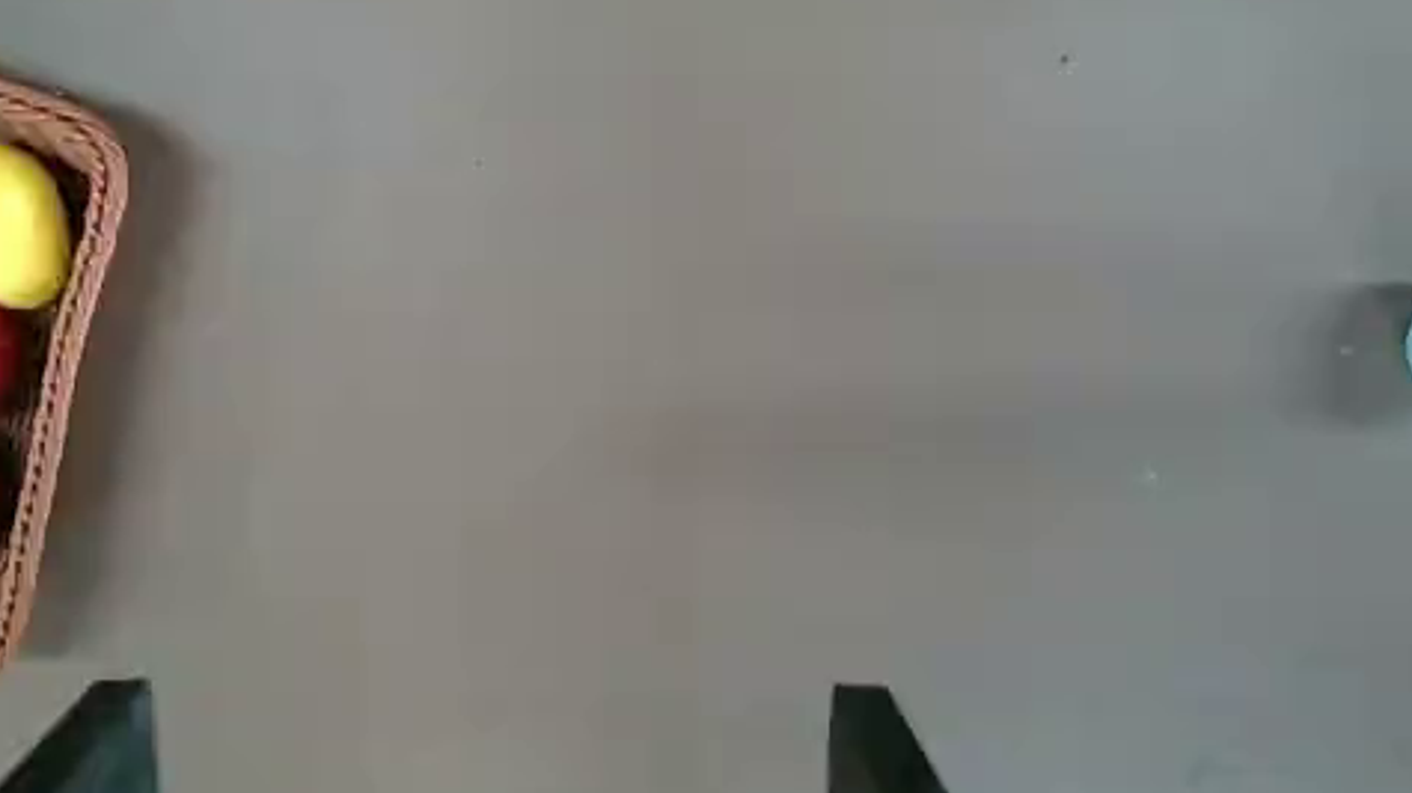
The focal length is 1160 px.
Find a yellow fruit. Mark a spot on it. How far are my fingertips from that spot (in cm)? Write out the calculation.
Where the fingertips would meet: at (500, 702), depth ≈ 15.6 cm
Yellow fruit: at (4, 221), depth ≈ 54.9 cm
Ahead = object depth - fingertip depth = 54.9 - 15.6 = 39.3 cm
Right of the fingertips ≈ -25.8 cm
Down from the fingertips ≈ -10.2 cm
Distance = sqrt(ahead^2 + right^2 + down^2) = sqrt(39.3^2 + (-25.8)^2 + (-10.2)^2) = 48.1 cm
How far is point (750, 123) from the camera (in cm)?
59.2
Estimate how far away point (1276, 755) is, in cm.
63.7
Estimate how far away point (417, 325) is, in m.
0.610
